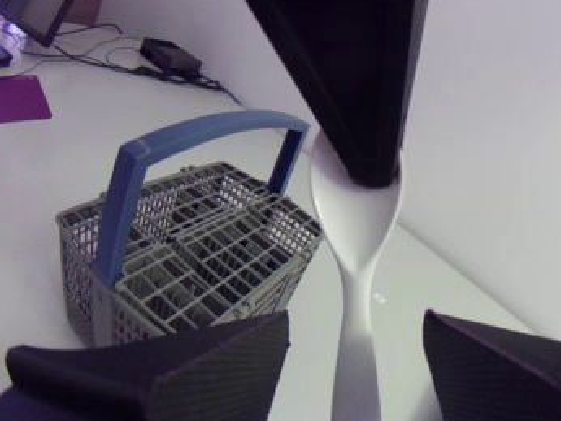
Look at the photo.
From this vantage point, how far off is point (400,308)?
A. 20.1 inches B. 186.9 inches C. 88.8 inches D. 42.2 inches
A
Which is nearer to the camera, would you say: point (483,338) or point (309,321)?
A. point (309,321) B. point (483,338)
B
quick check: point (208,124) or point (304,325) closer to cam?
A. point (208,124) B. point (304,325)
A
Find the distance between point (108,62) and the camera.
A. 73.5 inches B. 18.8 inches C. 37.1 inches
C
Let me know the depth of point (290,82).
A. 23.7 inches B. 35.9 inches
B
